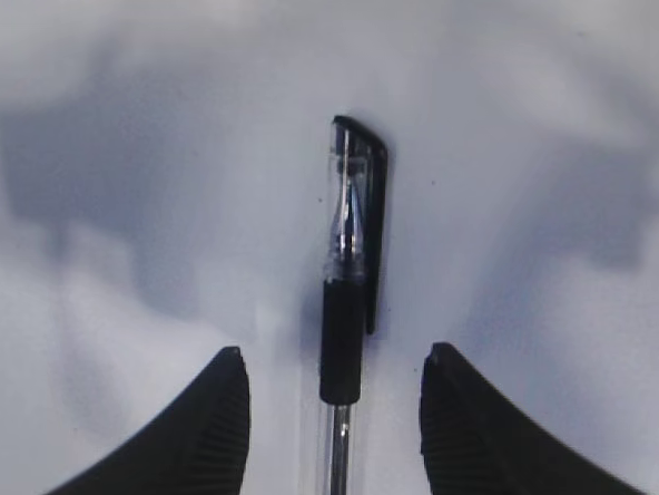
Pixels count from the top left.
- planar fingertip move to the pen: 3 millimeters right, then 6 millimeters up.
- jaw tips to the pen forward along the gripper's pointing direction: 11 millimeters.
